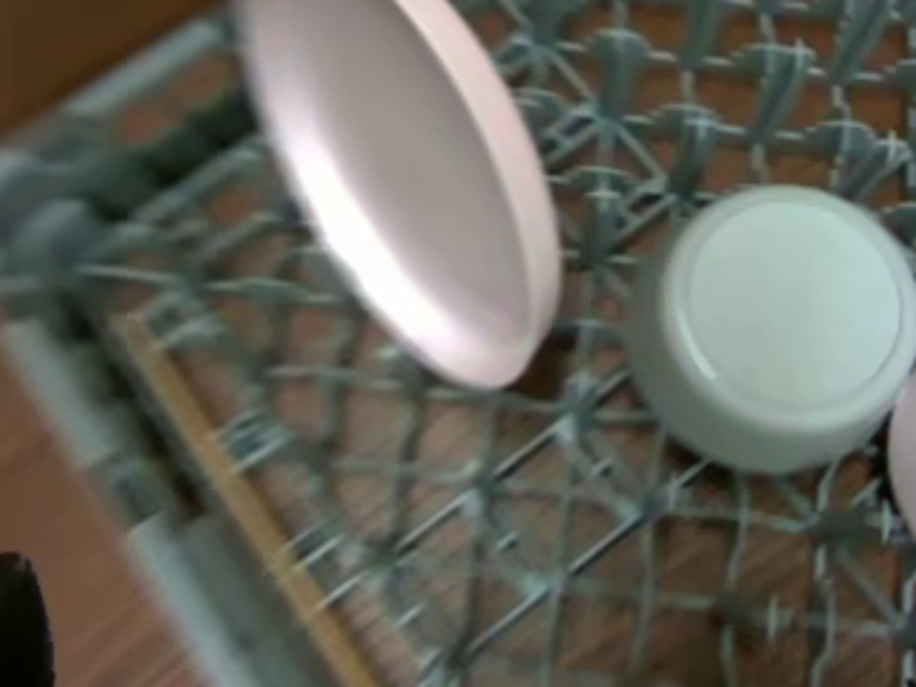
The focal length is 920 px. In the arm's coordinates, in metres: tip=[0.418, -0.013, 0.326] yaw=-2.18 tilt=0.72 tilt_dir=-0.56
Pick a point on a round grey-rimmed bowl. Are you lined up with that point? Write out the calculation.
Round grey-rimmed bowl: at (787, 326)
Where the gripper would land if lowered vertically: (519, 563)
Offset right in the image: about 0.101 m
Offset up in the image: about 0.086 m
Image right, in the arm's axes = (cos(yaw), sin(yaw)) = (cos(-2.18), sin(-2.18)) = (-0.572, -0.820)
Image up, in the arm's axes = (-sin(yaw), cos(yaw)) = (0.820, -0.572)
Move = offset right * image right + offset up * image up = 0.101 * (-0.572, -0.820) + 0.086 * (0.820, -0.572) = (0.013, -0.132) m
Goal = tip + move = (0.418, -0.013) + (0.013, -0.132) = (0.431, -0.145) m
Distance to move = sqrt(0.013^2 + (-0.132)^2) = 0.133 m
Lined up (within 0.02 m)? 0.133 >= 0.02, so no
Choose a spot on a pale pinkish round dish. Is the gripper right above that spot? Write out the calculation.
Pale pinkish round dish: at (402, 148)
Where the gripper would land if lowered vertically: (519, 563)
Offset right in the image: about -0.042 m
Offset up in the image: about 0.153 m
Image right, in the arm's axes = (cos(yaw), sin(yaw)) = (cos(-2.18), sin(-2.18)) = (-0.572, -0.820)
Image up, in the arm's axes = (-sin(yaw), cos(yaw)) = (0.820, -0.572)
Move = offset right * image right + offset up * image up = -0.042 * (-0.572, -0.820) + 0.153 * (0.820, -0.572) = (0.149, -0.053) m
Goal = tip + move = (0.418, -0.013) + (0.149, -0.053) = (0.567, -0.066) m
Distance to move = sqrt(0.149^2 + (-0.053)^2) = 0.158 m
Lined up (within 0.02 m)? 0.158 >= 0.02, so no
